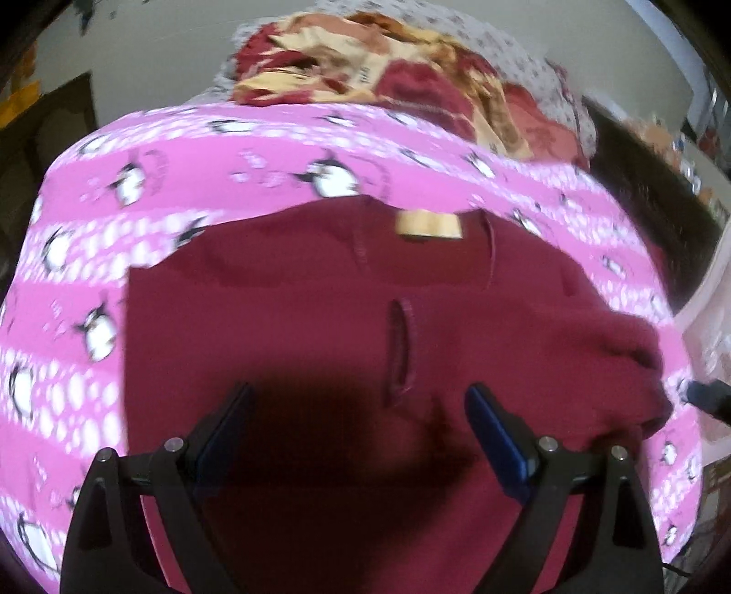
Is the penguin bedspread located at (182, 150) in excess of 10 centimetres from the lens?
yes

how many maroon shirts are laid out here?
there's one maroon shirt.

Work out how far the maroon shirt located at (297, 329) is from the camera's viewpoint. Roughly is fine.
about 16 centimetres

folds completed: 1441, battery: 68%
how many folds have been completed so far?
1441 folds have been completed.

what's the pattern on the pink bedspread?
it has penguins and bands of white spots on it.

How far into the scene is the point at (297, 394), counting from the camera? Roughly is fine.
about 14 centimetres

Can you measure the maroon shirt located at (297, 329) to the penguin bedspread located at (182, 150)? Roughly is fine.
about 19 centimetres

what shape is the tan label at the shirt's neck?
a small rectangle

